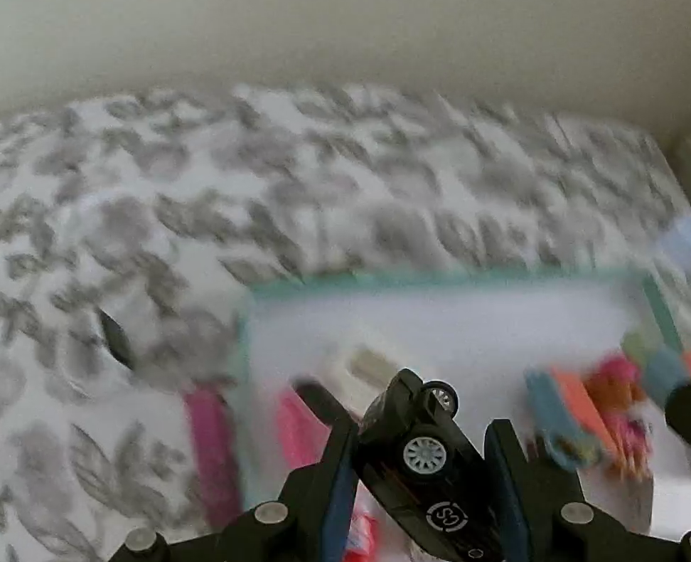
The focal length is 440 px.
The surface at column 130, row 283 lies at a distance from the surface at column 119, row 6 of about three hundred sixteen millimetres.
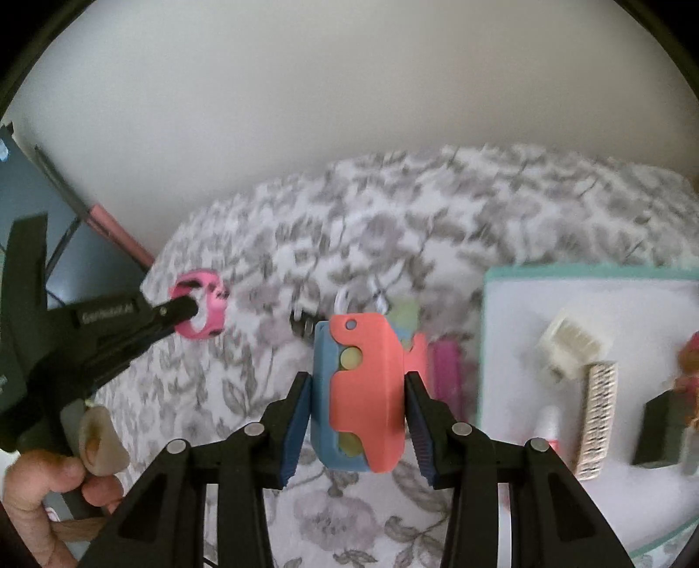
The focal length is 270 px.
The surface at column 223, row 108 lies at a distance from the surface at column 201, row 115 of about seventy-five millimetres.
